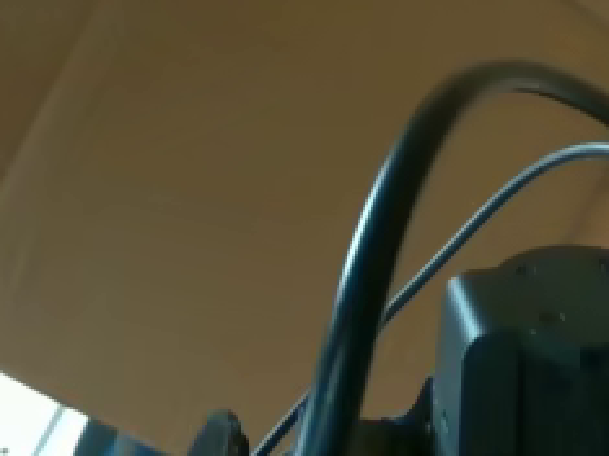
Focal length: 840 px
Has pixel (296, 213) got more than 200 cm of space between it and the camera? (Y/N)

N

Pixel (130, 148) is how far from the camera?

around 90.8 cm

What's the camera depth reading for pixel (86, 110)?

around 89.2 cm

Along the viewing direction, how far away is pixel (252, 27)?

around 90.3 cm

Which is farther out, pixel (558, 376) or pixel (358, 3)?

pixel (358, 3)

